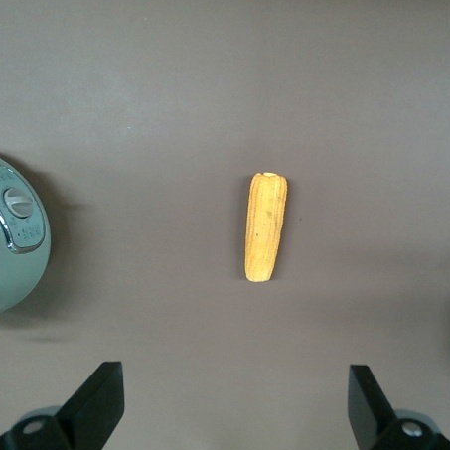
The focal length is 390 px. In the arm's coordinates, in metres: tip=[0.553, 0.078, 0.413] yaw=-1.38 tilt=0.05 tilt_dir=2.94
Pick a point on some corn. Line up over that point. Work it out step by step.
Corn: pixel (267, 193)
Going straight down, the gripper lands at: (259, 234)
Offset right in the image ≈ 0.012 m
Offset up in the image ≈ 0.056 m
Image right, in the arm's axes = (cos(yaw), sin(yaw)) = (cos(-1.38), sin(-1.38)) = (0.190, -0.982)
Image up, in the arm's axes = (-sin(yaw), cos(yaw)) = (0.982, 0.190)
Move = offset right × image right + offset up × image up = 0.012 × (0.190, -0.982) + 0.056 × (0.982, 0.190) = (0.057, -0.001) m
New position = tip + move = (0.553, 0.078) + (0.057, -0.001) = (0.610, 0.077) m
Distance to move = √(0.057² + (-0.001)²) = 0.057 m
Lined up to begin with (within 0.02 m)? 0.057 ≥ 0.02, so no
